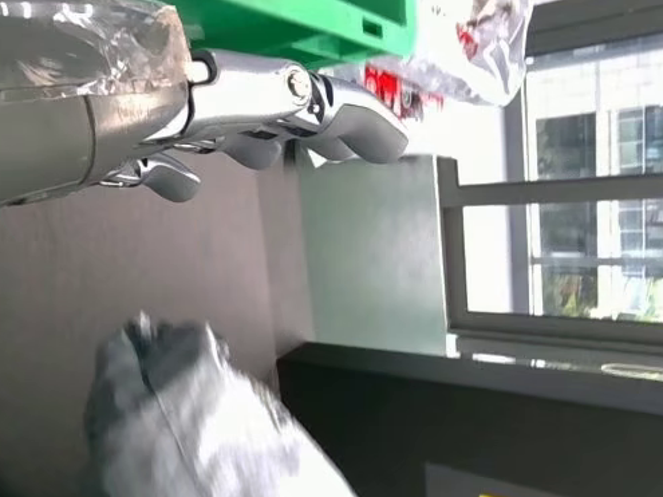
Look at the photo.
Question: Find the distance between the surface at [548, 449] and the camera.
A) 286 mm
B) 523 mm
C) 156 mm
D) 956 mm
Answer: A)

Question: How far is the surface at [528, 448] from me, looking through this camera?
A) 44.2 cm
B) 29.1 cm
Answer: B)

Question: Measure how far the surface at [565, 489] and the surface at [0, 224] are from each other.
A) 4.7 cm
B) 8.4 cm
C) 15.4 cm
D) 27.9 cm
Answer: D)

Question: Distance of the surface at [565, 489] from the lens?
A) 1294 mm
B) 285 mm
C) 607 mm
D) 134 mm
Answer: B)

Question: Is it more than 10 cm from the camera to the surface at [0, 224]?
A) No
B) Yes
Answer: B)

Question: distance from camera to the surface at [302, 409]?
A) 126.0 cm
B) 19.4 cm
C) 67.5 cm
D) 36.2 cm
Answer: D)

